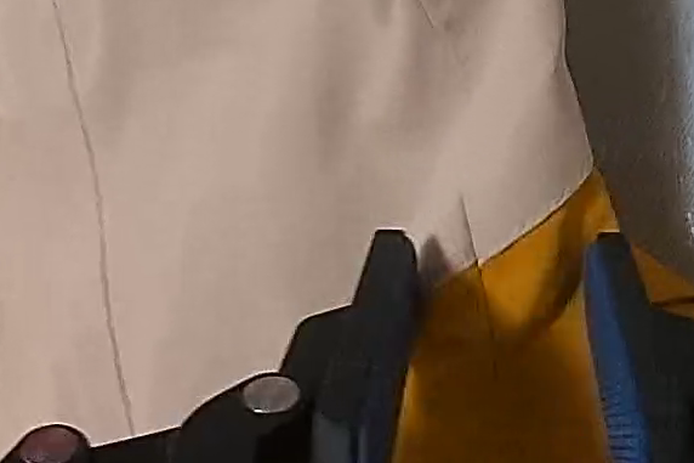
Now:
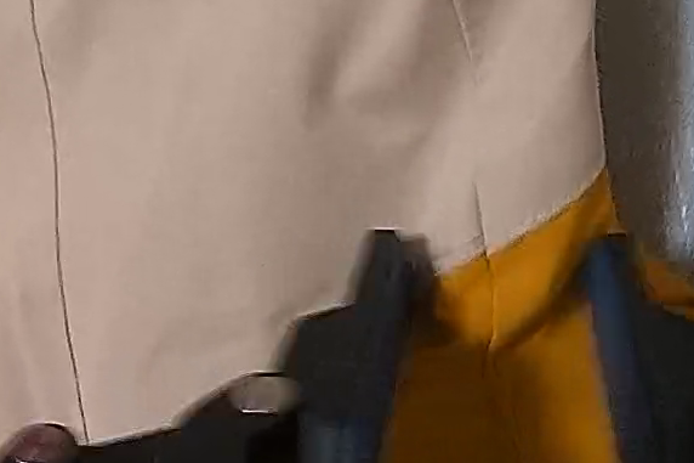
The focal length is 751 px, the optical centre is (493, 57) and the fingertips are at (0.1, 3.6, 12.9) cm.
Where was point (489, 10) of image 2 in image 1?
[470, 37]
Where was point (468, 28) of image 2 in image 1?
[454, 55]
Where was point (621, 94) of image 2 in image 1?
[608, 104]
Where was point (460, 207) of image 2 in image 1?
[449, 219]
